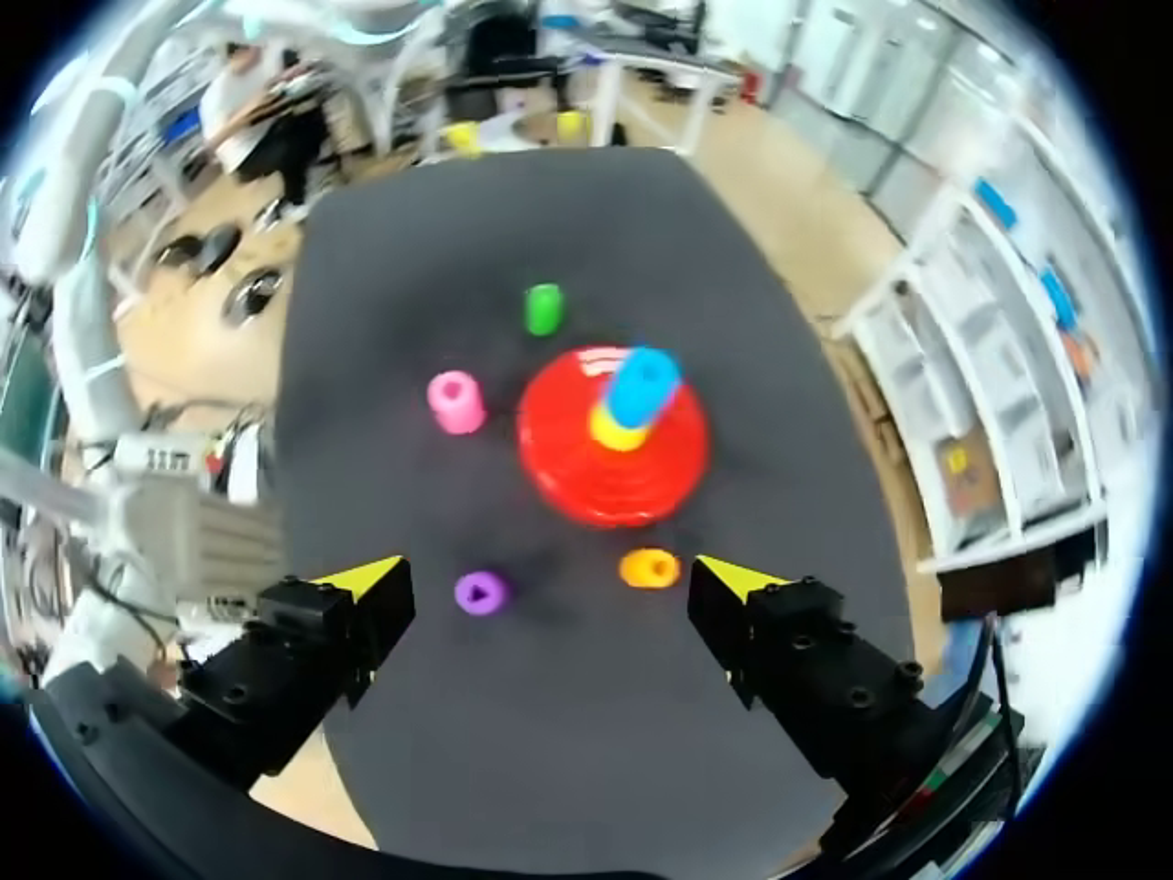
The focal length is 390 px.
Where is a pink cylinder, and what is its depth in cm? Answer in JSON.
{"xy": [453, 393], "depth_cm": 31.6}
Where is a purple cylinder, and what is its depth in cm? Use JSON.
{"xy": [482, 594], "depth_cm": 26.0}
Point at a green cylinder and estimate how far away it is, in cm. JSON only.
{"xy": [543, 297], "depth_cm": 35.4}
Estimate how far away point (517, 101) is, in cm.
187.9
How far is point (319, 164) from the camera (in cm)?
142.7
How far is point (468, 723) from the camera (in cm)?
25.4
